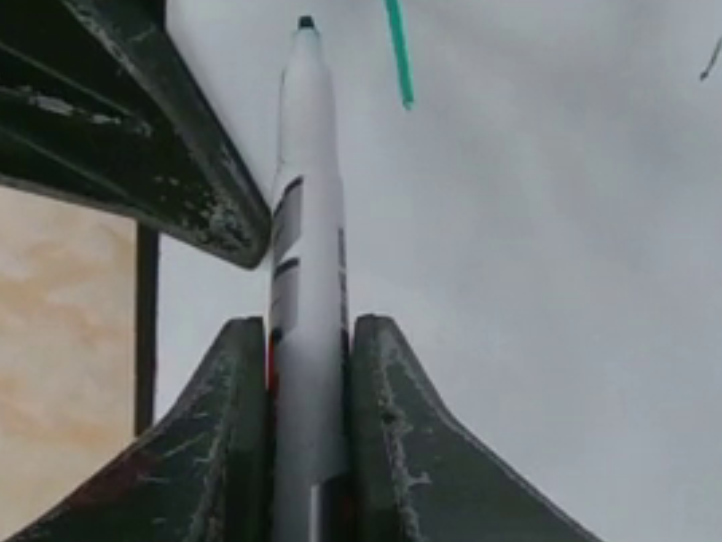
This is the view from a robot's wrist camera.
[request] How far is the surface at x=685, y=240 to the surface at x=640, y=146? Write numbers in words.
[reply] twenty millimetres
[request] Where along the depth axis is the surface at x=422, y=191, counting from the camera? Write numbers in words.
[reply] two hundred eighteen millimetres
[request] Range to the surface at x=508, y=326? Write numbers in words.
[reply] two hundred thirty millimetres
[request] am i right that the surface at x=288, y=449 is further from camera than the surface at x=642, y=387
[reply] no
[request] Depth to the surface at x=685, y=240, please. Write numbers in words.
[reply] two hundred three millimetres
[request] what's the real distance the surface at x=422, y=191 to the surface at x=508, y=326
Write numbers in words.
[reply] thirty-three millimetres
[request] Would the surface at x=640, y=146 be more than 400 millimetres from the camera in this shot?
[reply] no
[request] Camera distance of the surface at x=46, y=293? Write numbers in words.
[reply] three hundred fifty-five millimetres
